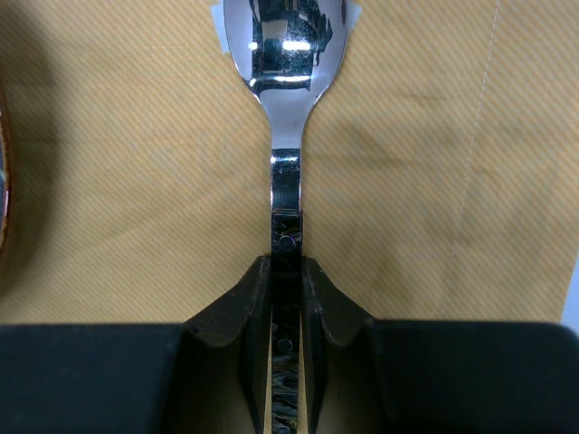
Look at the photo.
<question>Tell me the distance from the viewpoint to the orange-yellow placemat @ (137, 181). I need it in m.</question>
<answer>0.144</answer>
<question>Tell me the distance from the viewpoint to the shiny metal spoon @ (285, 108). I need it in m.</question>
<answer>0.127</answer>
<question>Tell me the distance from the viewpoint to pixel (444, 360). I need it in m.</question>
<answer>0.031</answer>
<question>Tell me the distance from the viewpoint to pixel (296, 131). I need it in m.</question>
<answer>0.130</answer>
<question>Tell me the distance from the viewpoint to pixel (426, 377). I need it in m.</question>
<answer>0.030</answer>
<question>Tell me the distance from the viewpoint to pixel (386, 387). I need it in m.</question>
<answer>0.031</answer>
